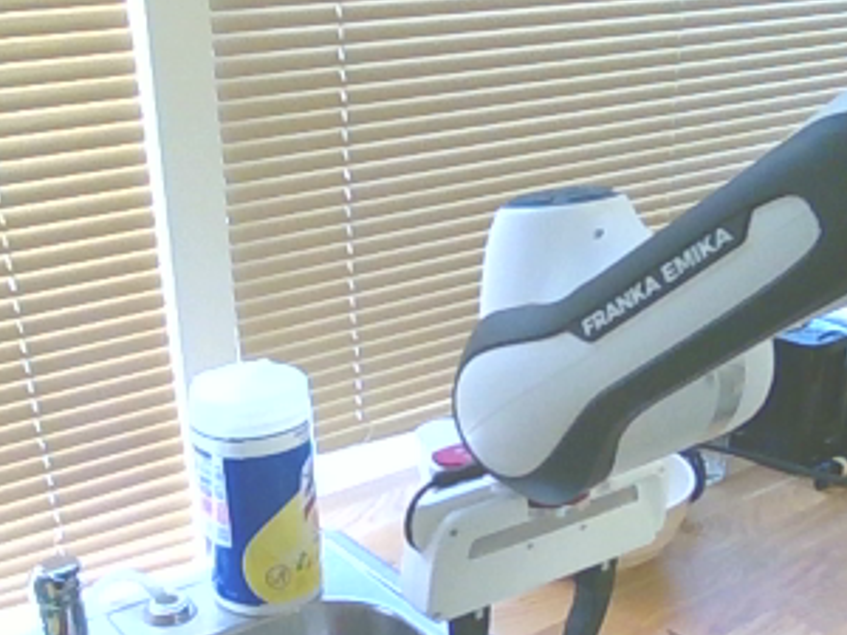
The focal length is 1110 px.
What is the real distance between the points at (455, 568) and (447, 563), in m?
0.009
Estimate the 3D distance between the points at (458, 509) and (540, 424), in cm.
16.0
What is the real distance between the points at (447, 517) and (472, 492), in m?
0.030
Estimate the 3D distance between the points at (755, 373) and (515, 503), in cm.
17.1
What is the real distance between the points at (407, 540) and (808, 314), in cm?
30.2
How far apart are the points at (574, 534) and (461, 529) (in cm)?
9.7
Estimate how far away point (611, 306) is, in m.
0.484
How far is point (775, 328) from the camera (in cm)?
44.2
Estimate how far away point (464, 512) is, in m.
0.674
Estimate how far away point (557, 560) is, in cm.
72.9
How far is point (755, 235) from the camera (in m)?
0.431
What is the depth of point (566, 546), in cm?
72.8
